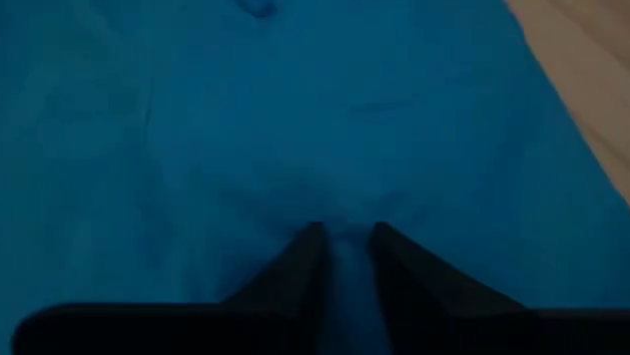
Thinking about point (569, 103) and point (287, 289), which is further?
point (569, 103)

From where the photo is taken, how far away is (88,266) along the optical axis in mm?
113

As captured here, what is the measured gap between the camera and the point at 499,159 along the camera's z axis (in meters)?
0.119

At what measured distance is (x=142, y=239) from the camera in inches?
4.56

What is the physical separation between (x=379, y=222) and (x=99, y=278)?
0.317ft

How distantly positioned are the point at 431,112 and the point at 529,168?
4.1 centimetres

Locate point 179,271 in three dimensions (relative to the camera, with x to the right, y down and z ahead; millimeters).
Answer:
(-46, 32, 111)

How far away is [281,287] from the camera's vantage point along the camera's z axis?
0.209 ft

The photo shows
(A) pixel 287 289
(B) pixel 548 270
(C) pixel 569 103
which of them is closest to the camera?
(A) pixel 287 289

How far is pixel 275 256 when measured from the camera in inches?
4.38

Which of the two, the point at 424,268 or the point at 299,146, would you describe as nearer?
the point at 424,268

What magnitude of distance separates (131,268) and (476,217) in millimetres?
121

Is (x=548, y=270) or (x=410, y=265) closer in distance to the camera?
(x=410, y=265)

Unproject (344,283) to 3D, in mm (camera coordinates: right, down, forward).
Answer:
(9, 35, 106)

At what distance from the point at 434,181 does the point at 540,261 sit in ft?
0.139

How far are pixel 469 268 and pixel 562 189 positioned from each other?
46 millimetres

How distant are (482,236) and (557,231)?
0.083 ft

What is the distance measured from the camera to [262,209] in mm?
117

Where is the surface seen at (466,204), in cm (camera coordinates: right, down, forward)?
(5.3, 0.9, 11.4)

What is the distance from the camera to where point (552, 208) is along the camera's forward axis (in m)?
0.112

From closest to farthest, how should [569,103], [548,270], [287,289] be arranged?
1. [287,289]
2. [548,270]
3. [569,103]

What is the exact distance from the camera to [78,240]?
116 millimetres

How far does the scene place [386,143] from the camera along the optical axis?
0.404 ft
